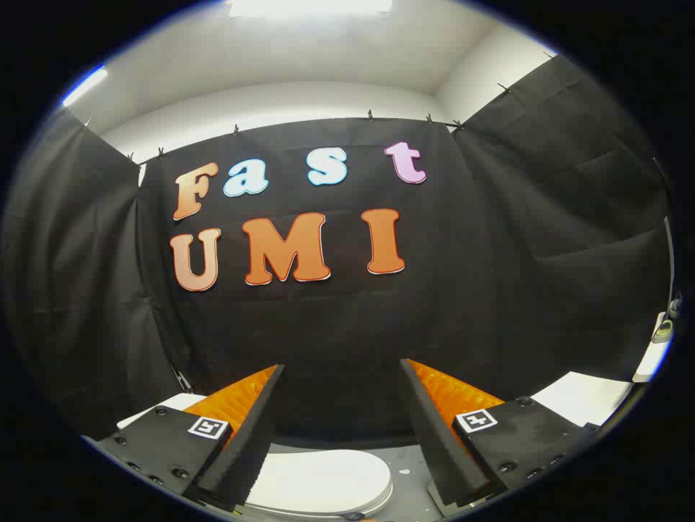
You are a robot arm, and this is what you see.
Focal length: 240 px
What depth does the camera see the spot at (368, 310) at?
about 100.8cm
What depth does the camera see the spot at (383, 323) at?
about 99.8cm
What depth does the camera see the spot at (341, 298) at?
about 101.7cm
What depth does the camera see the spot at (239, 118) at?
about 139.9cm
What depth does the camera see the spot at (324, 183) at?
about 115.3cm
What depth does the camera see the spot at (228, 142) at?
about 124.9cm
